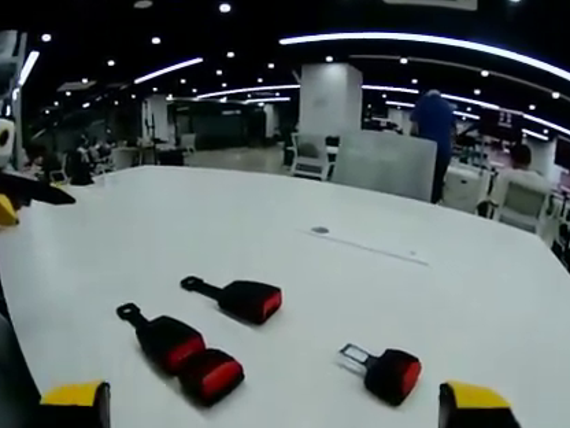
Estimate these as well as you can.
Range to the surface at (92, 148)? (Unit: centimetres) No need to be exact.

518 centimetres.

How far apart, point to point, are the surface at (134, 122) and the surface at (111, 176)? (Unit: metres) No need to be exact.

5.36 metres.

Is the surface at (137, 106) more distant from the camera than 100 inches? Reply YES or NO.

YES.

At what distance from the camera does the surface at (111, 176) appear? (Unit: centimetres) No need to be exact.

145 centimetres.

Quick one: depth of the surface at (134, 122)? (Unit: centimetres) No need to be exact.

582 centimetres.

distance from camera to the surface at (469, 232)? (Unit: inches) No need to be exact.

29 inches.

